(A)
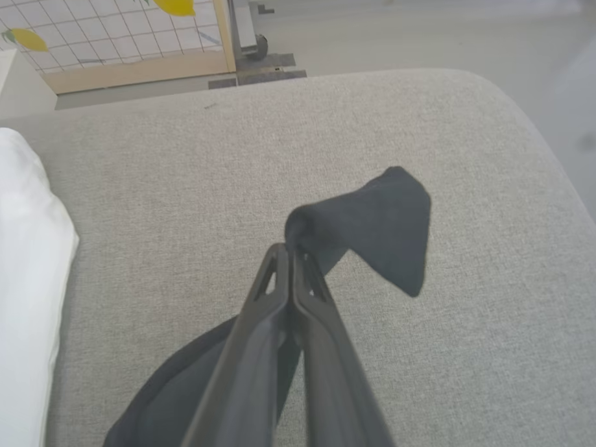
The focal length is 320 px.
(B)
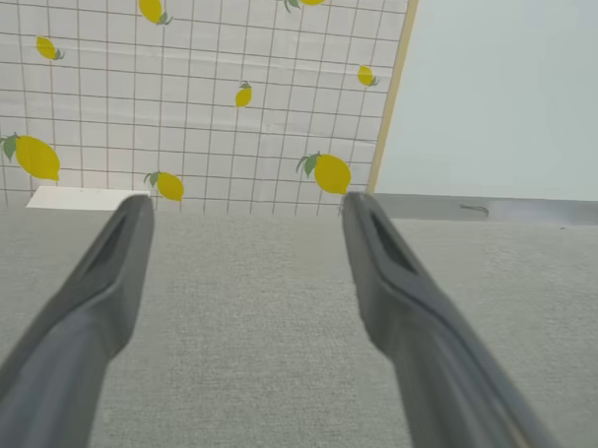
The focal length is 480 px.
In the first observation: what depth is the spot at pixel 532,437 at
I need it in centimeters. 19 centimetres
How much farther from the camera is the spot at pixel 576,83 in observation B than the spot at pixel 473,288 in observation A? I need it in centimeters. 101 centimetres
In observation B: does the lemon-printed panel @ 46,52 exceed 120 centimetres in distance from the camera nope
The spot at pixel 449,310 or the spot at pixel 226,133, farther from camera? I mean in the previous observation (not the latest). the spot at pixel 226,133
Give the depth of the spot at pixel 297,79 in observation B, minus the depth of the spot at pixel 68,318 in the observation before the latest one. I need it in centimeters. 70 centimetres
